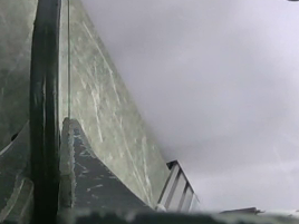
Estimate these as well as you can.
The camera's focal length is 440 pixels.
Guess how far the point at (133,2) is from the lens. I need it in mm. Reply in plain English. The distance between the camera and the point at (133,2) comes out to 777 mm.
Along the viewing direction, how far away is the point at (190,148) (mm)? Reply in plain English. From where the picture was taken, the point at (190,148) is about 836 mm away.
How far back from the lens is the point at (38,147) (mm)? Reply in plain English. The range from the camera to the point at (38,147) is 99 mm.
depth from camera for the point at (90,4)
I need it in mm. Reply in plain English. The z-distance from the camera to the point at (90,4) is 793 mm.
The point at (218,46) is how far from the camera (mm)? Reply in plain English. Relative to the camera, the point at (218,46) sits at a depth of 769 mm.
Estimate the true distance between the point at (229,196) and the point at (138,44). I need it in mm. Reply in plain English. The distance from the point at (229,196) to the point at (138,44) is 325 mm.
